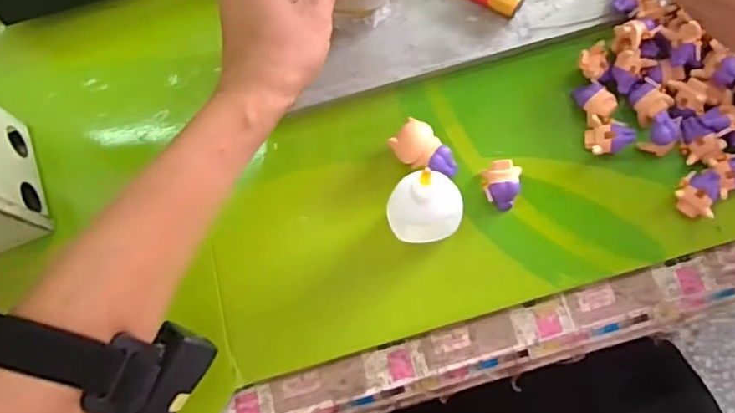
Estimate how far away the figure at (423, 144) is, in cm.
41.4
